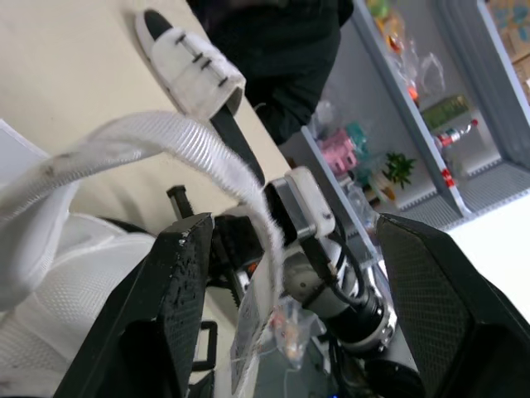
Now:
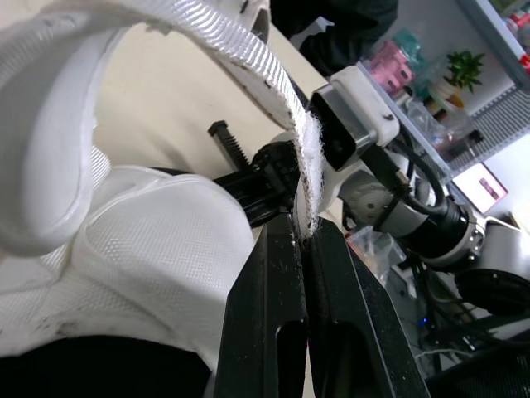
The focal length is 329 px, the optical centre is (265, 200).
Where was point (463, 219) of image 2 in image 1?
[379, 311]
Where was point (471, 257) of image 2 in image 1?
[381, 348]
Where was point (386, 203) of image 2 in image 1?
[316, 285]
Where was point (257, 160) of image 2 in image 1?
hidden
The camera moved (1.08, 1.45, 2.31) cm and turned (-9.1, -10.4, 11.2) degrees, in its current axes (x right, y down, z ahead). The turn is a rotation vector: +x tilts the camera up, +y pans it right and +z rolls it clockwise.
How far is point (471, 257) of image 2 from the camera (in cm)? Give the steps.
Same point in image 1: (381, 348)
Lens distortion: small
Corrected for the turn = (381, 348) rotated by (9.1, 10.4, -11.2) degrees = (468, 268)
Disparity in y = 268 − 257 = 11 px
Pixels from centre = 268 − 200 = 68 px
Depth = (focal length × move down − pixels from centre × move ahead) ÷ disparity = (329 × 1.45 − 68 × 2.31) ÷ 11 = (477.05 − 157.08) ÷ 11 = 319.97 ÷ 11 = 29.1 cm
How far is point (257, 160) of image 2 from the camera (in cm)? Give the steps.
Same point in image 1: hidden, so can't triangulate
Estimated depth ≈ 21.6 cm
